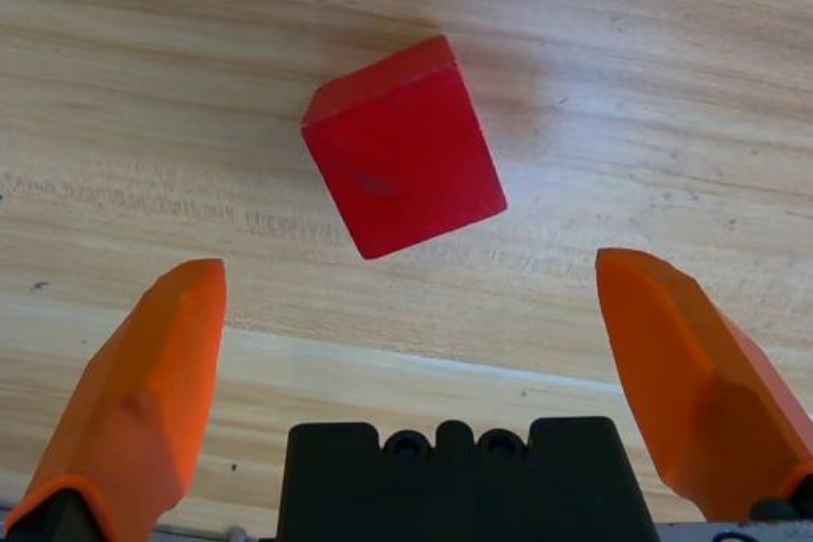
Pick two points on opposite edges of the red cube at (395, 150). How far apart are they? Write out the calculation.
True size ~ 3.9 cm
Opposite edges: (324, 177), (477, 121)
Size in the image = sqrt((477 - 324)**2 + (177 - 121)**2) = 163 px
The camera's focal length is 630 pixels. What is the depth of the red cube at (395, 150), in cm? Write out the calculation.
Depth = focal length * true size / size in the image = 630 * 3.9 / 163 = 15.1 cm
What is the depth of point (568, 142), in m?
0.190
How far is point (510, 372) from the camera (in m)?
0.230
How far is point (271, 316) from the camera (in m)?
0.223
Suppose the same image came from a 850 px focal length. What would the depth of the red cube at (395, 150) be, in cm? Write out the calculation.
Depth = focal length * true size / size in the image = 850 * 3.9 / 163 = 20.3 cm
